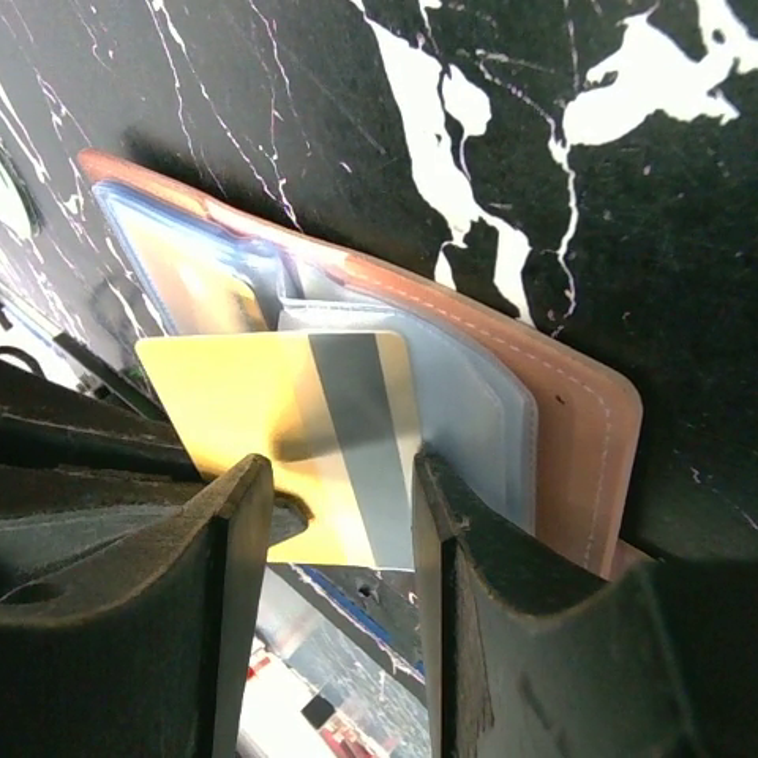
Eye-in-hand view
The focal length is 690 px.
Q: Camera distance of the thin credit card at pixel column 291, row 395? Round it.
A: 6 in
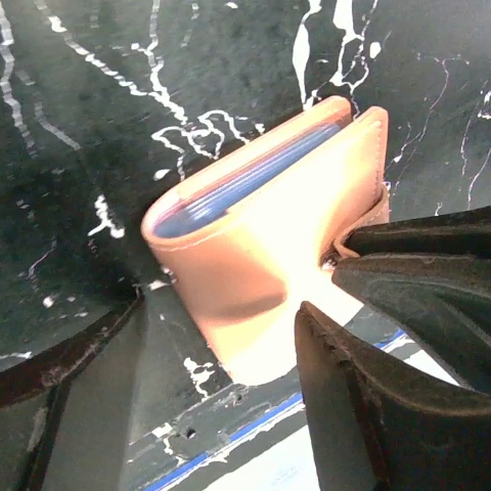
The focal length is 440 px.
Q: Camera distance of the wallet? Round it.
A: 5 in
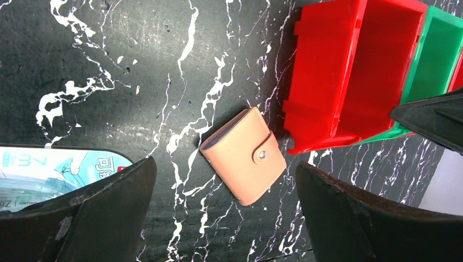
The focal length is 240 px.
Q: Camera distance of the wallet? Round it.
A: 10 in
